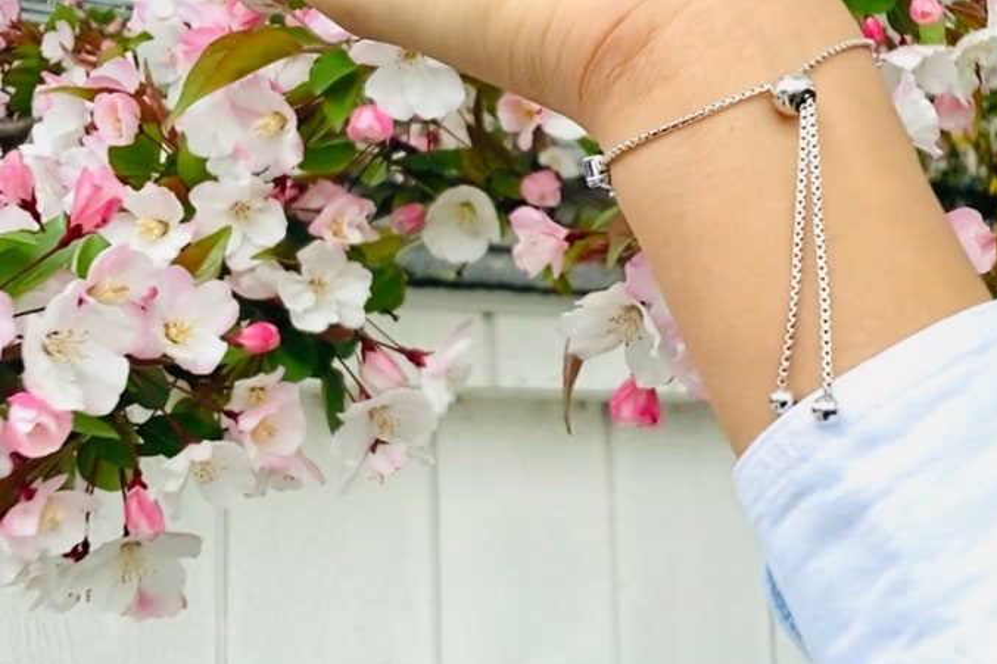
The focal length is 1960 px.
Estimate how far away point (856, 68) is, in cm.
36.2
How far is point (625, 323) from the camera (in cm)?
41.4
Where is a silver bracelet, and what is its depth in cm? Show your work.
Location: (806, 190)
Edges: (750, 87), (823, 420)
Span in pixels = √((823 - 750)² + (420 - 87)²) = 341 px
True span ≈ 6.1 cm
Depth = focal length × true span / span in pixels = 1960 × 6.1 / 341 = 35.1 cm
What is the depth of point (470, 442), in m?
0.60
